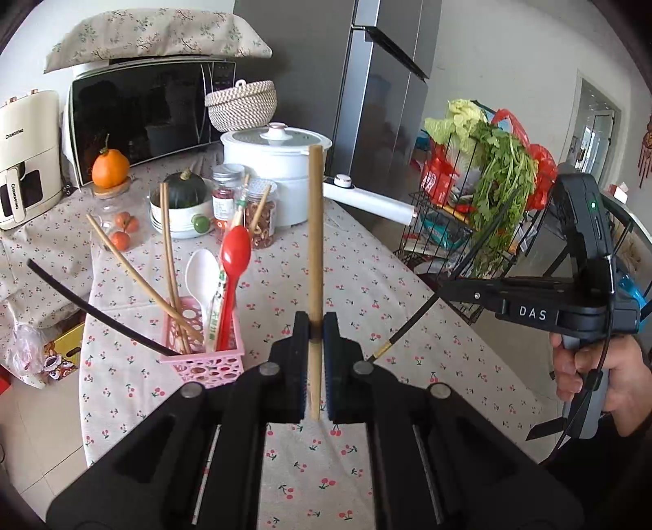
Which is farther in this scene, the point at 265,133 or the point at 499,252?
the point at 265,133

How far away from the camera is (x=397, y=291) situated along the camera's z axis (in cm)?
42.5

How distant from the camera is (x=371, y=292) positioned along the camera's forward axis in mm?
418

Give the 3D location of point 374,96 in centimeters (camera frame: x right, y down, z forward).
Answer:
(17.4, -46.7, 61.1)

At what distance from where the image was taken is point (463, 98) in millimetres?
1932

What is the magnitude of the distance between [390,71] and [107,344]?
97.2 centimetres

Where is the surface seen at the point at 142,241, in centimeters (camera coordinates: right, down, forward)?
(-35.5, -3.2, 43.0)

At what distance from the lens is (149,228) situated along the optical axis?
46.4cm

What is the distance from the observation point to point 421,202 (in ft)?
1.773

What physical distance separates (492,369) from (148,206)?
71.4cm

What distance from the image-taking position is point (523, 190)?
0.297 metres

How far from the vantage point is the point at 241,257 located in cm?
21.2

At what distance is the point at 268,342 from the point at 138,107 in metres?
0.567

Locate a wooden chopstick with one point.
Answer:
(315, 245)

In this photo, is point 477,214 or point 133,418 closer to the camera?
point 133,418

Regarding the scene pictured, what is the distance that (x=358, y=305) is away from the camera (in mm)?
392

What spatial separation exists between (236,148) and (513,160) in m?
0.480

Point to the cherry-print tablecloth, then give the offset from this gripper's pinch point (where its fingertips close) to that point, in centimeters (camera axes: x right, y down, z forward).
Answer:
[367, 285], offset (9.2, 1.7, 29.9)
